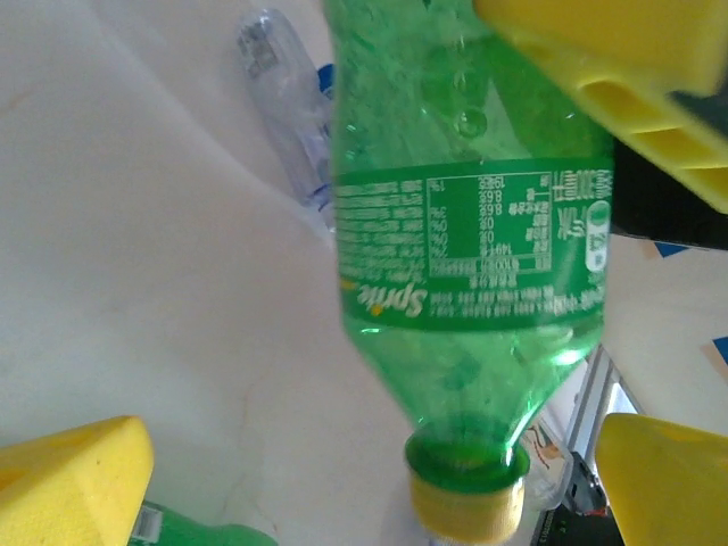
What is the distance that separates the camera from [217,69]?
0.359 metres

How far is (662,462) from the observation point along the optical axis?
0.242ft

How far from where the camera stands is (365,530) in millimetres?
291

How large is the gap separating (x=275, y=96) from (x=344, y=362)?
0.696 ft

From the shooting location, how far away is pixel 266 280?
31.6 centimetres

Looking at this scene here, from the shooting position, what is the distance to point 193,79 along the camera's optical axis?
34.0cm

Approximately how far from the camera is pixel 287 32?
1.160 feet

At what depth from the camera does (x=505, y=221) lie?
0.259 feet

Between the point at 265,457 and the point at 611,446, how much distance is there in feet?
0.737

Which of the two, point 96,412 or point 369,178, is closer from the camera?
point 369,178

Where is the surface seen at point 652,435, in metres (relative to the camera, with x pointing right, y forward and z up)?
(0.051, 0.078, -0.029)

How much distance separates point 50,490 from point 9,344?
0.615 feet

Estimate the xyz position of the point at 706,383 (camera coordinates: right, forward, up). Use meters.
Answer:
(0.453, 0.585, -0.148)

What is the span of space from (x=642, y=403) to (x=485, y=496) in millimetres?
680

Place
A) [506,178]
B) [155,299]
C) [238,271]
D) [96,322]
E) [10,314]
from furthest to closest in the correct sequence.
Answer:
[238,271], [155,299], [96,322], [10,314], [506,178]

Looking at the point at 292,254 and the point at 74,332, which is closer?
the point at 74,332

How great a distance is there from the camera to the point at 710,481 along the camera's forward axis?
0.064 meters

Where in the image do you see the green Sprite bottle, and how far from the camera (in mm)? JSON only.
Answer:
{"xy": [466, 228], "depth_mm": 80}
